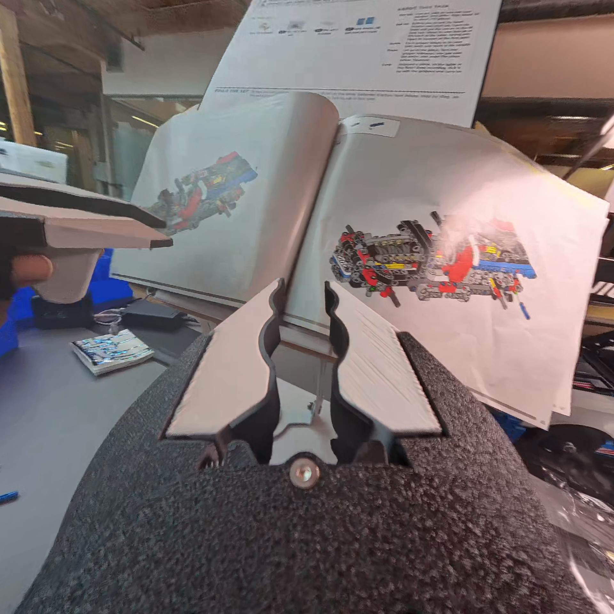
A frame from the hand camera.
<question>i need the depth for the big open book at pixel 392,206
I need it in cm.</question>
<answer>19.8 centimeters</answer>
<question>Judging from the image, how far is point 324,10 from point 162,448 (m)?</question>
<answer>0.440 meters</answer>
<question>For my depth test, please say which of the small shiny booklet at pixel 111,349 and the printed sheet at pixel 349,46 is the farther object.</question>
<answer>the small shiny booklet</answer>
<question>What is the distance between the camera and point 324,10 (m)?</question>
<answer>0.293 meters</answer>
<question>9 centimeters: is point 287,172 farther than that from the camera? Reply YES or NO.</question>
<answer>YES</answer>
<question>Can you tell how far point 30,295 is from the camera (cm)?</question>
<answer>45.6 centimeters</answer>
